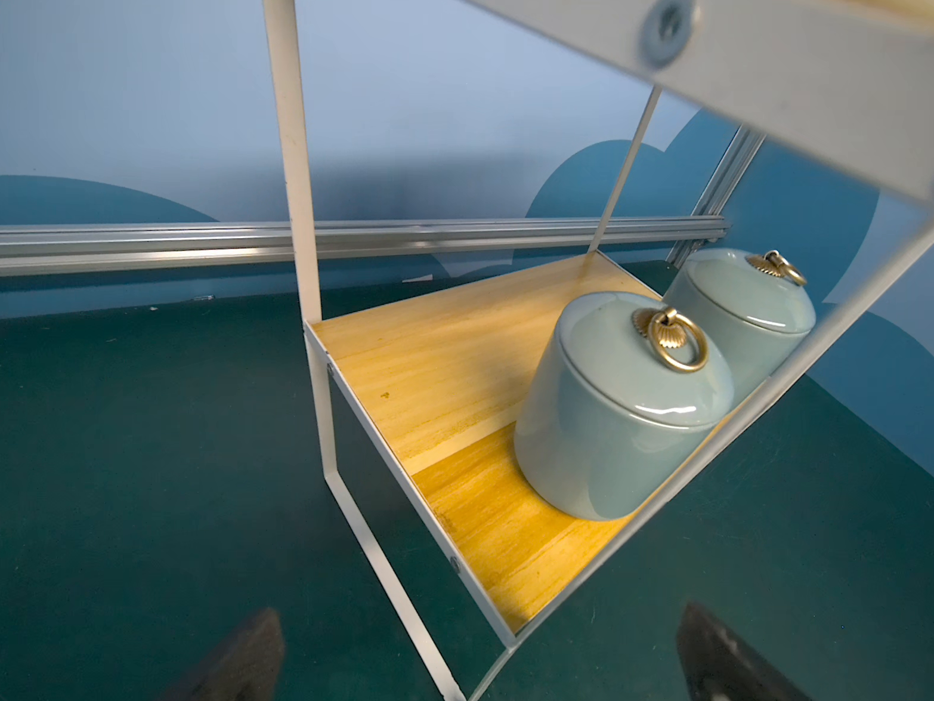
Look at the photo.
Input: The end grey-blue canister at pixel (x=630, y=391), left or right of the fingertips, and how much? Round it.
Output: Right: 5 cm.
Input: Would the gripper still be short of the end grey-blue canister at pixel (x=630, y=391) after advancing 3 cm in the direction it points? Write 1 for yes and 0 for no.
Output: 1
